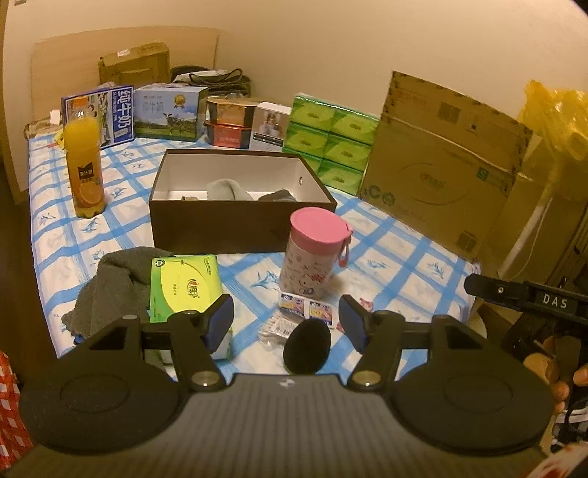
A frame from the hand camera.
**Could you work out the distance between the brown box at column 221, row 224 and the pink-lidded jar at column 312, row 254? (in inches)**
Roughly 6.9 in.

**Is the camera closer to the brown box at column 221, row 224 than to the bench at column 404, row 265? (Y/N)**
Y.

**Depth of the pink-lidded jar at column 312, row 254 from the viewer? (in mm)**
Estimated at 402 mm.

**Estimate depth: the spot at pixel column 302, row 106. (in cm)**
It's 76.0 cm away.

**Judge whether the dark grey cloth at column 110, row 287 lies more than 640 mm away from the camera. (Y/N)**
N.

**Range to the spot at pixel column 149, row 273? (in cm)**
Around 41.0 cm.

